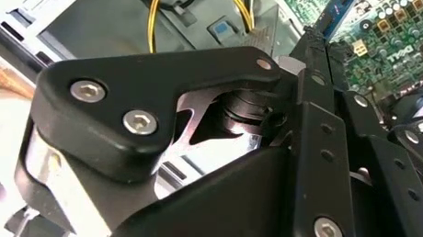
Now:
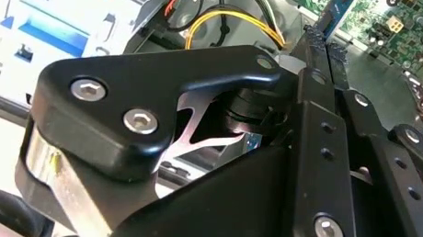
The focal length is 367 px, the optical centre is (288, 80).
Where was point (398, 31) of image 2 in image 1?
[360, 55]
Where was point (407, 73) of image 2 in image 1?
hidden
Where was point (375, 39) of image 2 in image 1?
hidden
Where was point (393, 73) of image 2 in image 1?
hidden
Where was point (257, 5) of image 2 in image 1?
out of view
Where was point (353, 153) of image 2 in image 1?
on the gripper
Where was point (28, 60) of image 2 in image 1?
out of view
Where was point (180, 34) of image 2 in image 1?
out of view
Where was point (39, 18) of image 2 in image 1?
out of view
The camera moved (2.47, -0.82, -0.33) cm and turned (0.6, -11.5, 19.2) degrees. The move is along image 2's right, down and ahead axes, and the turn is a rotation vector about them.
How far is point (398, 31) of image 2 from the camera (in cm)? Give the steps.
Match in image 1: (360, 55)
Lens distortion: small
Without the rotation = (360, 55) rotated by (-0.6, 11.5, -19.2) degrees = (426, 21)
Parallax in x = 426 - 398 = 28 px
Pixels from centre = 426 - 288 = 138 px
Depth = (focal length * move right - pixels from centre * move ahead) / parallax = (367 * 2.47 - 138 * (-0.33)) / 28 = (906.49 - (-45.54)) / 28 = 952.03 / 28 = 34.0 cm
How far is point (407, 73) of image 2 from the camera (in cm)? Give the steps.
Match in image 1: hidden, so can't triangulate
Depth: about 37.2 cm
